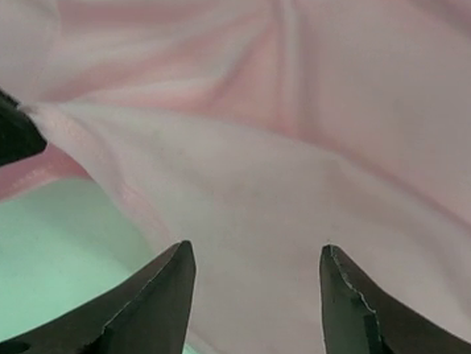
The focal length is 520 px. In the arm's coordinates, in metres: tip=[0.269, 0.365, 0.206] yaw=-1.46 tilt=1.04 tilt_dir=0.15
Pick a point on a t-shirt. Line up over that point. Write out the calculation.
T-shirt: at (356, 73)
Where the gripper would land: (288, 269)
Gap right in the image ≈ 0.046 m
Gap up in the image ≈ 0.130 m
Image right, in the arm's axes = (cos(yaw), sin(yaw)) = (cos(-1.46), sin(-1.46)) = (0.111, -0.994)
Image up, in the arm's axes = (-sin(yaw), cos(yaw)) = (0.994, 0.111)
Move = gap right × image right + gap up × image up = 0.046 × (0.111, -0.994) + 0.130 × (0.994, 0.111) = (0.134, -0.031) m
New position = tip + move = (0.269, 0.365) + (0.134, -0.031) = (0.403, 0.334) m
Length of the move = √(0.134² + (-0.031)²) = 0.138 m
Already lined up (within 0.02 m)? 0.138 ≥ 0.02, so no
